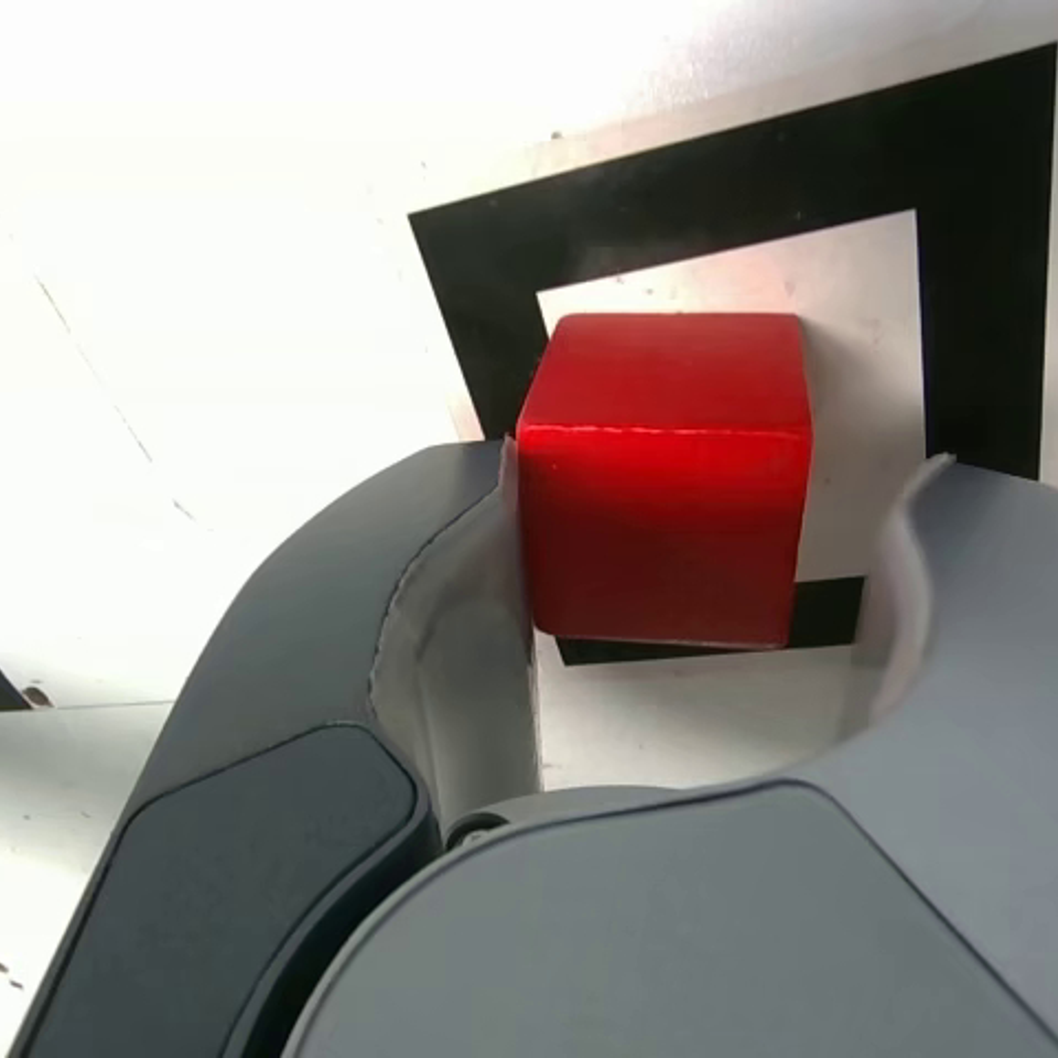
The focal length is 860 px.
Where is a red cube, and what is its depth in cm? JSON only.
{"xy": [664, 439], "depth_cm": 11.7}
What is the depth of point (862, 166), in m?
0.129
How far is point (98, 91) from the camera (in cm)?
14.6
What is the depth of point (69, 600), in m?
0.225
